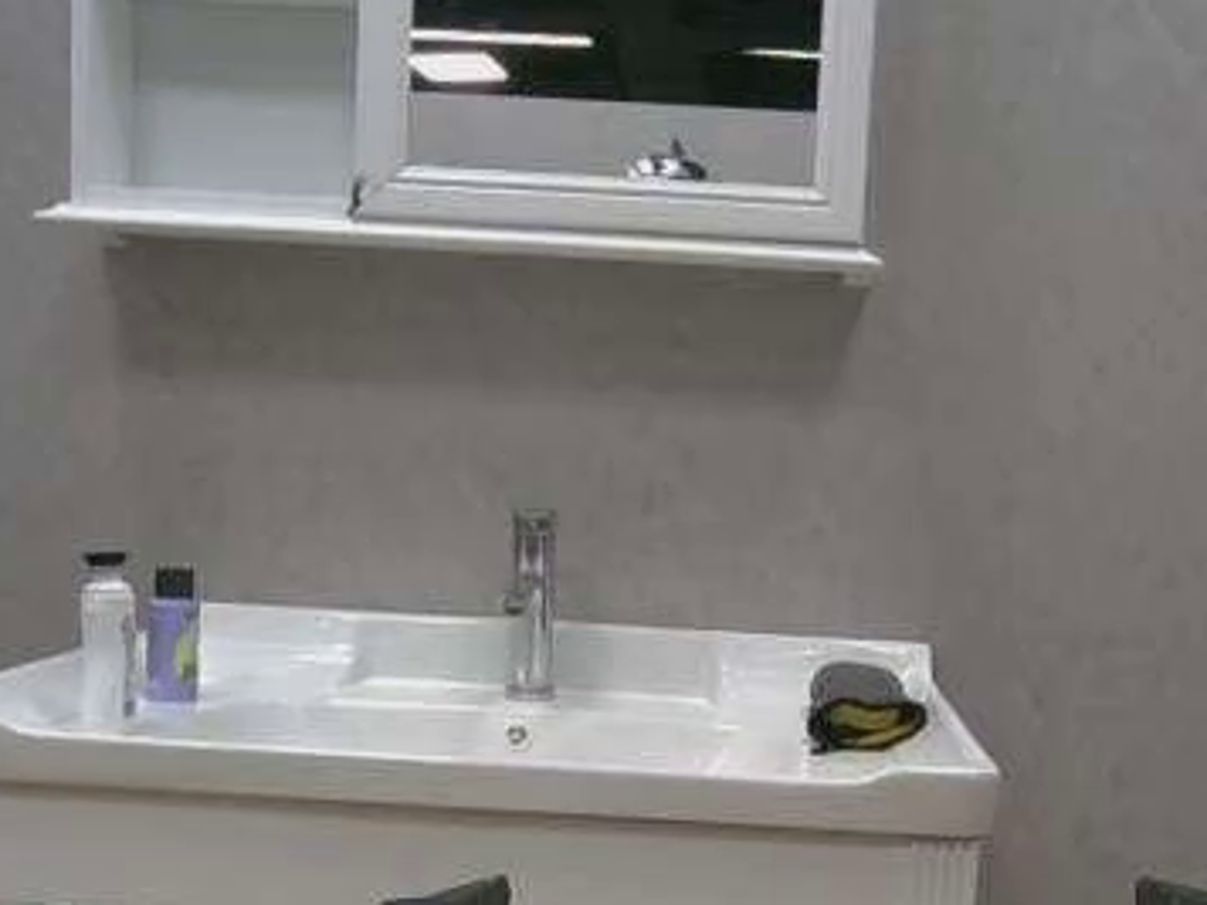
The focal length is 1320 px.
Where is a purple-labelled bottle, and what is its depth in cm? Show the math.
Location: (174, 642)
Endpoints: (171, 567), (171, 703)
Size in the image = 703 - 567 = 136 px
True size ~ 12.3 cm
Distance from the camera = focal length * true size / size in the image = 1320 * 12.3 / 136 = 119.4 cm
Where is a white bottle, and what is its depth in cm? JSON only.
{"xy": [106, 642], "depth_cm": 103.5}
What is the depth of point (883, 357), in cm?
134.9
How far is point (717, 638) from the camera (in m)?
1.365
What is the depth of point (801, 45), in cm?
123.2
